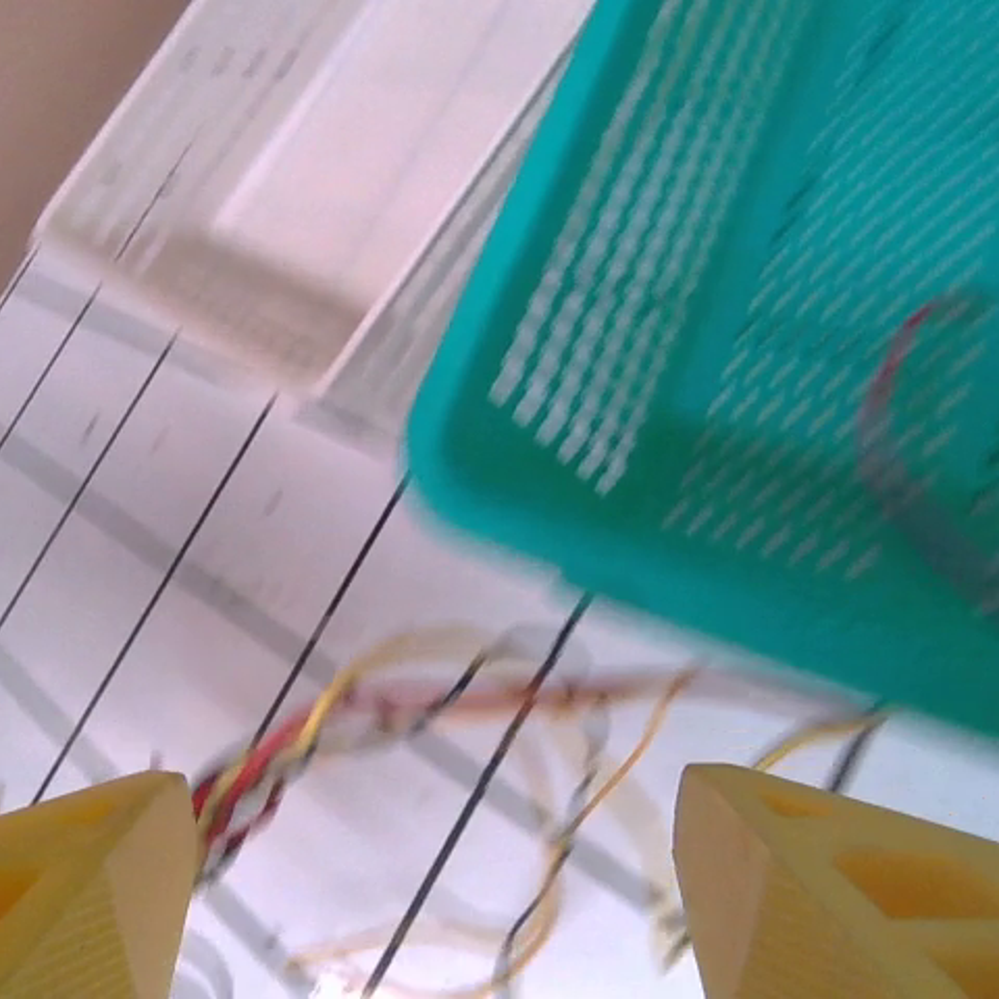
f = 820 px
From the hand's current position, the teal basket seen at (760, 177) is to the right.
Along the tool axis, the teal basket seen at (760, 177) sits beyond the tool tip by 27cm.
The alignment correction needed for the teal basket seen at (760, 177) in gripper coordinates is 13cm right and 5cm up.
